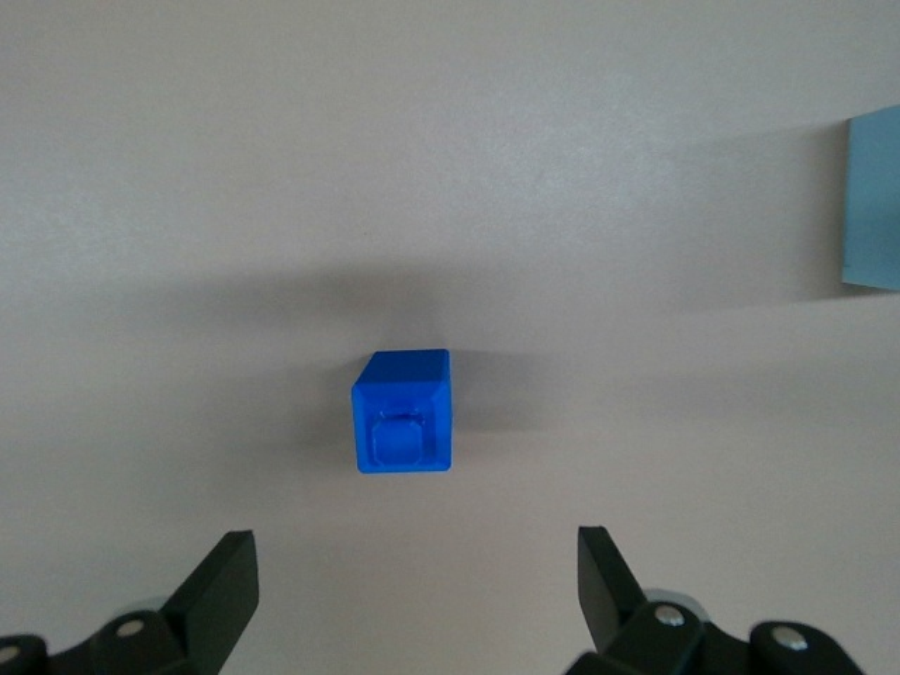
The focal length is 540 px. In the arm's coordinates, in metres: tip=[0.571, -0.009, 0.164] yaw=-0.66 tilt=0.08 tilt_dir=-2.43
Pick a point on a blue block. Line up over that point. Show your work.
Blue block: at (401, 393)
Spot straight below the gripper: (439, 409)
Offset right in the image ~ -0.018 m
Offset up in the image ~ 0.007 m
Image right, in the arm's axes = (cos(yaw), sin(yaw)) = (cos(-0.66), sin(-0.66)) = (0.790, -0.613)
Image up, in the arm's axes = (-sin(yaw), cos(yaw)) = (0.613, 0.790)
Move = offset right * image right + offset up * image up = -0.018 * (0.790, -0.613) + 0.007 * (0.613, 0.790) = (-0.010, 0.017) m
Goal = tip + move = (0.571, -0.009) + (-0.010, 0.017) = (0.561, 0.008) m
Length of the move = sqrt((-0.010)**2 + 0.017**2) = 0.01972 m
Lined up before moving (within 0.02 m)? 0.01972 < 0.02, so yes
